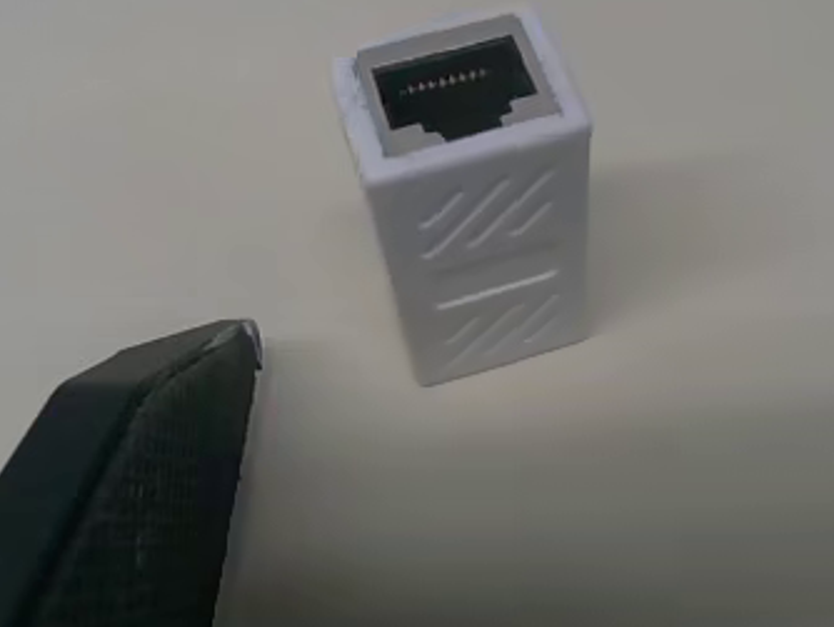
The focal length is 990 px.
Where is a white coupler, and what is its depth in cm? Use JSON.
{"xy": [463, 198], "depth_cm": 8.8}
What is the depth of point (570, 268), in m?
0.099
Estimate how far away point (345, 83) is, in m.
0.090
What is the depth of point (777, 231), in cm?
11.6
